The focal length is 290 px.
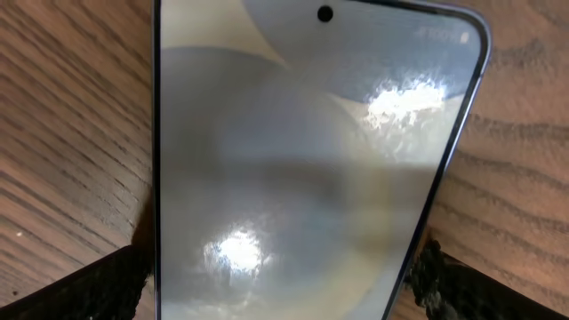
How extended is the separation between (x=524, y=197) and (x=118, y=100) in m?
0.122

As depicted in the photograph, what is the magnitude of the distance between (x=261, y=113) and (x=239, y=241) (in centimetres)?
4.2

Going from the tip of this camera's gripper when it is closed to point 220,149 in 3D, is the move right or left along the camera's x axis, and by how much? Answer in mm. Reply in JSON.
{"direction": "left", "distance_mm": 18}

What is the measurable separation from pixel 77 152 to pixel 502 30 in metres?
0.120

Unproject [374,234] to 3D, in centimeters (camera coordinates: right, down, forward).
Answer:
(2.8, 2.3, 9.2)

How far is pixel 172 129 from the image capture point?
80 millimetres

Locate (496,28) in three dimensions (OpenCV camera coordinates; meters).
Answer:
(0.053, -0.033, 0.071)

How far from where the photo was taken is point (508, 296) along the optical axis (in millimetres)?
64

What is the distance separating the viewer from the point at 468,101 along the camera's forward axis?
0.077m

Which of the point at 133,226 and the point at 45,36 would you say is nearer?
the point at 45,36

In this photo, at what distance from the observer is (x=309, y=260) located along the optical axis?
95mm

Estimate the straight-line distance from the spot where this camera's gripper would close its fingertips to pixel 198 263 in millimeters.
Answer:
28

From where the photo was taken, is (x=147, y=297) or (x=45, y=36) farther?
(x=147, y=297)

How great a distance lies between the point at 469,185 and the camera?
0.086 m

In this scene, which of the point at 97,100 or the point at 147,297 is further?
the point at 147,297

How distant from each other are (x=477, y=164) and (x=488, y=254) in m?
0.034

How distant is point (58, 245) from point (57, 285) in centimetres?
3.8

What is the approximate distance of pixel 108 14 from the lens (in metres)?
0.071

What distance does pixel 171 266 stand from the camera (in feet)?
0.318

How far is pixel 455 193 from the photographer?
0.287ft

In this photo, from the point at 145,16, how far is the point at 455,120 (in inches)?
3.36

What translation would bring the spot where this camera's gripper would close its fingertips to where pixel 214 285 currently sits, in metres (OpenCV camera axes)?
(-0.023, 0.010, 0.004)

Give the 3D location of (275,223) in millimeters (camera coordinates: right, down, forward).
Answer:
(-3, 20, 90)

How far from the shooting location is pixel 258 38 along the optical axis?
7.1cm
